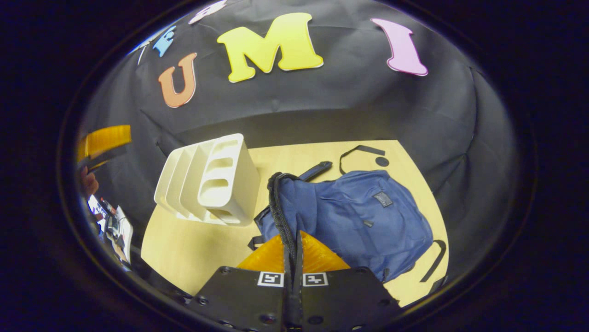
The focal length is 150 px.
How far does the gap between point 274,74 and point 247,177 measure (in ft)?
1.41

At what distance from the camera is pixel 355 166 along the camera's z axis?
1.690 feet

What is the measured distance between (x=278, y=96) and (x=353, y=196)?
0.47 meters

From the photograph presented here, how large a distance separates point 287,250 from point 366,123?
605 millimetres

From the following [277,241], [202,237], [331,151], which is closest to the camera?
[277,241]

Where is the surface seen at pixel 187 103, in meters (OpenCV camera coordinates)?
(-0.528, -0.437, 0.532)

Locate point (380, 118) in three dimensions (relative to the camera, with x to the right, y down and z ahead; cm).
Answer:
(35.3, -27.9, 48.4)

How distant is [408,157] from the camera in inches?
19.01

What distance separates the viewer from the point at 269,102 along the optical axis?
20.12 inches

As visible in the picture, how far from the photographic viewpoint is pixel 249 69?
40.9cm

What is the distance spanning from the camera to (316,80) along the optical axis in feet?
1.36

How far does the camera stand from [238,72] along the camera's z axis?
1.370 ft

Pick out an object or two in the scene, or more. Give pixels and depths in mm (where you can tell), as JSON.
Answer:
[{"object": "bookshelf", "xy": [209, 182], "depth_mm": 375}, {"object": "schoolbag", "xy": [359, 216]}]

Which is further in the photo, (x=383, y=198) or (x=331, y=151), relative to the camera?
(x=331, y=151)

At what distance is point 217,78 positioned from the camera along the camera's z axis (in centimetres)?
43.7

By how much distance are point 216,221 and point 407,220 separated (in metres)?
0.58

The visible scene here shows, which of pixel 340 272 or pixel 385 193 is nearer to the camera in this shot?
pixel 340 272

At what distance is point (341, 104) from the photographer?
470 millimetres
